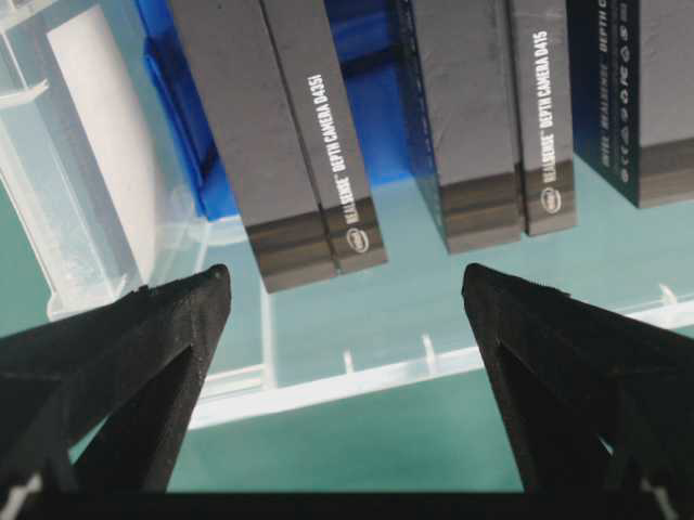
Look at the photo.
Question: What is the distance between the camera and pixel (317, 398) (inches)?
Answer: 10.0

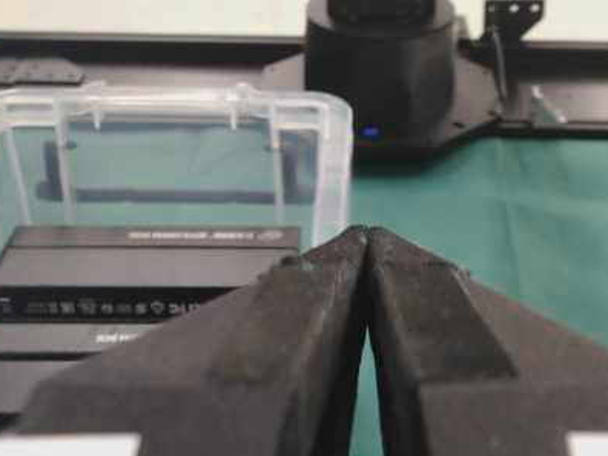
Question: What is the distance between the camera and pixel (11, 57) (inches)?
Answer: 36.6

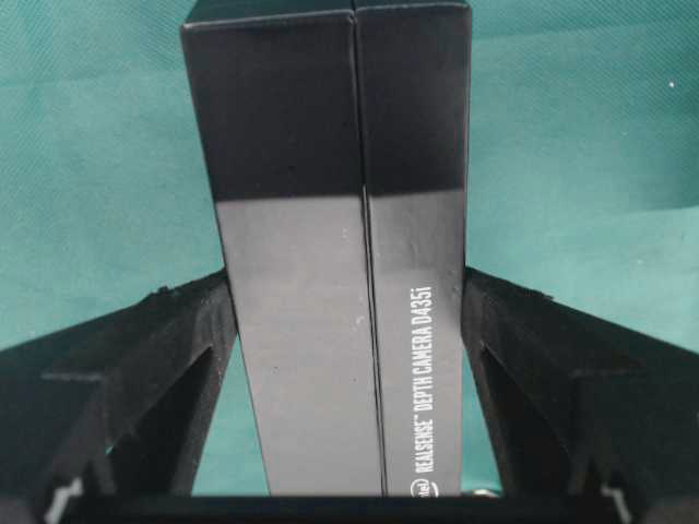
Question: What is the distance between the camera and pixel (280, 176) (inches)?
Answer: 5.3

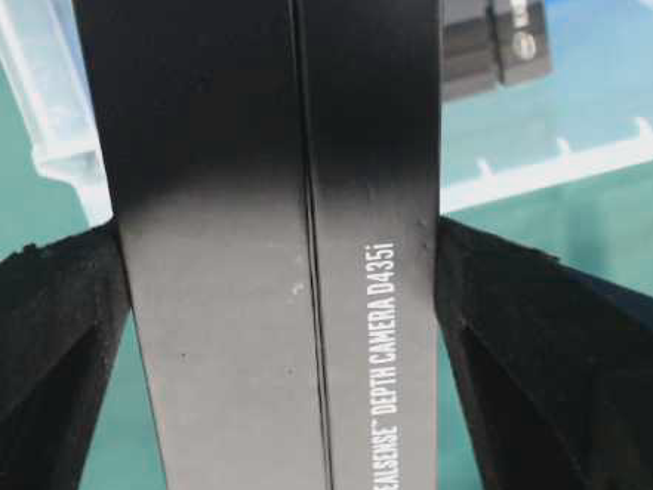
Question: What is the distance between the camera and pixel (604, 316) (inches)?
Answer: 4.4

